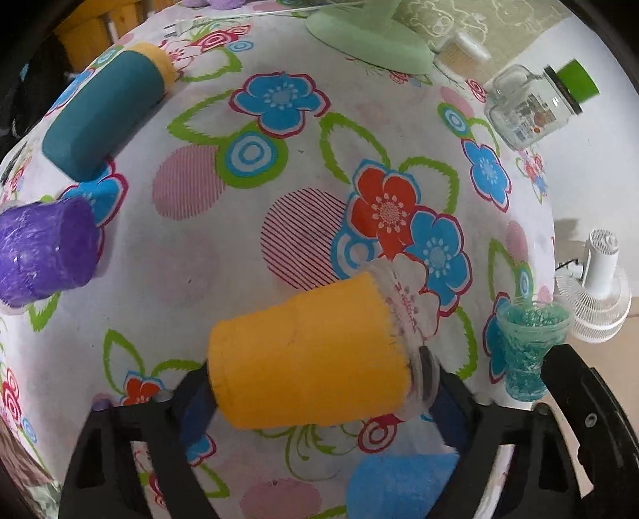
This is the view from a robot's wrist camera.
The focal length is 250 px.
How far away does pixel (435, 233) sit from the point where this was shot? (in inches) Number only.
6.7
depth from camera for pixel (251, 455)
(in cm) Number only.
12.1
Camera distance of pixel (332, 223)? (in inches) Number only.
5.9
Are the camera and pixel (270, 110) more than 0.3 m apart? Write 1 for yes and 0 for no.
0
